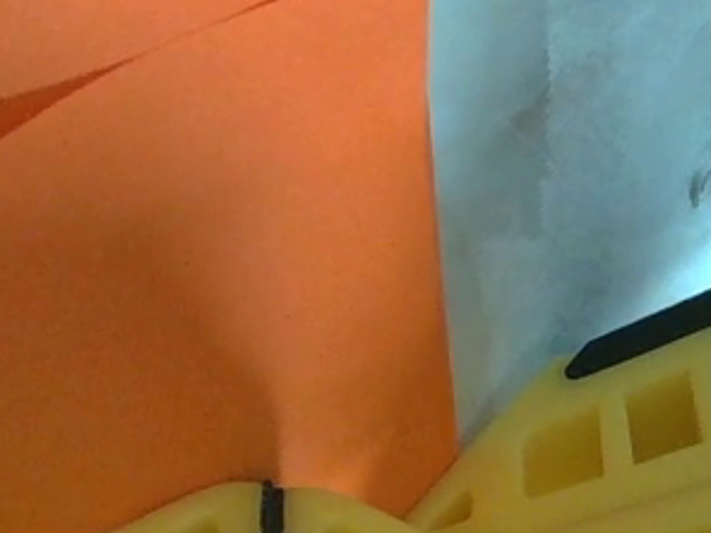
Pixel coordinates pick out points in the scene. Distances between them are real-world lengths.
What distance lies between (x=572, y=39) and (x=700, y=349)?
3.8cm

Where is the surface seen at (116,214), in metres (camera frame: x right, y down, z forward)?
(-0.018, -0.004, 0.068)

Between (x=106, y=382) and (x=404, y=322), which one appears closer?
(x=106, y=382)

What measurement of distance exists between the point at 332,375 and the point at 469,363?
28 millimetres

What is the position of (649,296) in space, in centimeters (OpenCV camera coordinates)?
(4.4, 0.4, 14.9)

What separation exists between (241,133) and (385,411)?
43mm

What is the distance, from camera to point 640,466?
0.336 feet

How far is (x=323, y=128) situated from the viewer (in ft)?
0.265

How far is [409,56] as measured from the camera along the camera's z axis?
3.41 inches

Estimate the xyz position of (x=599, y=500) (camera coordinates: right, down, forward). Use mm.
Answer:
(25, 24, 102)

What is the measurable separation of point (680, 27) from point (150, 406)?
0.296ft

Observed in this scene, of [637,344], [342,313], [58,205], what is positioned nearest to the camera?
[58,205]

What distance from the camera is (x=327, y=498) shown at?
0.292ft

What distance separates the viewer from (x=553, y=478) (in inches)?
4.50

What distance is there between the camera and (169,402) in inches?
3.12

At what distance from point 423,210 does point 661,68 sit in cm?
5.1

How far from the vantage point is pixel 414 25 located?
86 millimetres

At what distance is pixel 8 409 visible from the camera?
67 millimetres

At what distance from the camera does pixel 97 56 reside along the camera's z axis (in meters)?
0.064

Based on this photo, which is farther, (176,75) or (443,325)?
(443,325)

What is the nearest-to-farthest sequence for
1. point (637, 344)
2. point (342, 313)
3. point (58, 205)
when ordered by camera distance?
1. point (58, 205)
2. point (342, 313)
3. point (637, 344)

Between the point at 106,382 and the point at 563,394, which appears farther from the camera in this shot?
the point at 563,394

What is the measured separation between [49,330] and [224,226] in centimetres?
1.7
